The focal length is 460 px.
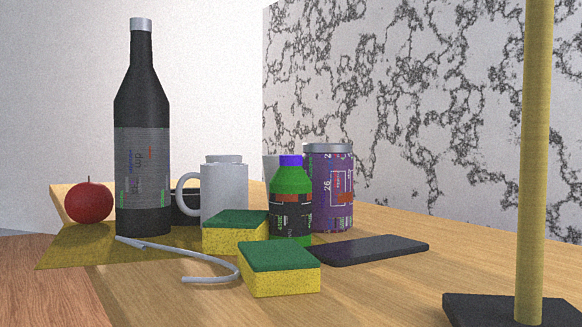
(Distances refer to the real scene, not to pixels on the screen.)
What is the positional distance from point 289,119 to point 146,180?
85.9 cm

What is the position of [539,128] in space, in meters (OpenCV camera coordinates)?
(0.164, -0.023, 0.306)

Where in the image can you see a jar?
(330, 185)

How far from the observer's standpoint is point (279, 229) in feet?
1.89

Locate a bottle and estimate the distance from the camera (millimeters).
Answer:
[141,143], 623 millimeters

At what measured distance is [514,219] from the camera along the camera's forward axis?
2.608 feet

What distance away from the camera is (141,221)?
629 millimetres

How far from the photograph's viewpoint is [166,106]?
2.127 feet

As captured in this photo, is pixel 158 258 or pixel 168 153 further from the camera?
pixel 168 153

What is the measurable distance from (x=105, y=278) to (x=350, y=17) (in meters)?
0.92

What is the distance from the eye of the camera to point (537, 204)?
0.31 metres

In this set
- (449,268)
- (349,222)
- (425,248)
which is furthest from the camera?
(349,222)

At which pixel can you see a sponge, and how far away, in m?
[278, 268], 0.405 m

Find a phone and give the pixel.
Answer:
(366, 250)

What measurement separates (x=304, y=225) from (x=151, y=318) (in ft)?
0.85

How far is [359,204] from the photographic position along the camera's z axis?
95.2 cm

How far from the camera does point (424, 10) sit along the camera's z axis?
3.145 feet

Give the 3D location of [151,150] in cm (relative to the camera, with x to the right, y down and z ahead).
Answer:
(-19.0, -1.8, 62.9)

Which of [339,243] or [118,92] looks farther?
[118,92]

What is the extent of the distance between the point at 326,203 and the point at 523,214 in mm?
363

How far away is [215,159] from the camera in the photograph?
82.5 cm
